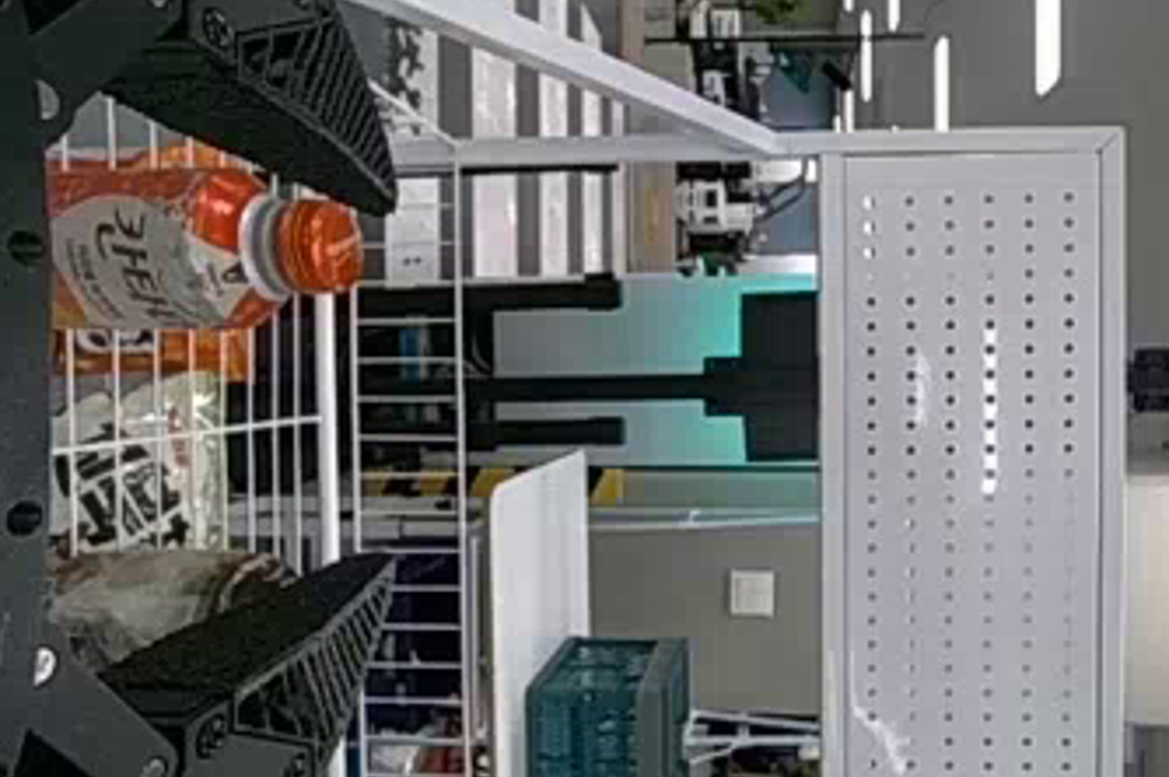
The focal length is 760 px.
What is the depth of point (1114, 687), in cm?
48.2
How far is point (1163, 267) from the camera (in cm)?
265.4
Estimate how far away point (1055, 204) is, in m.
0.478
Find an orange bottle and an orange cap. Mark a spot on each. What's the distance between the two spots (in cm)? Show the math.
Orange bottle: pixel (187, 253), depth ≈ 28.1 cm
Orange cap: pixel (316, 225), depth ≈ 29.4 cm
Difference in the image plane ≈ 4.5 cm
Depth difference = 29.4 - 28.1 = 1.3 cm
Total distance = √(difference in the image plane² + depth difference²) = √(4.5² + 1.3²) = 4.7 cm
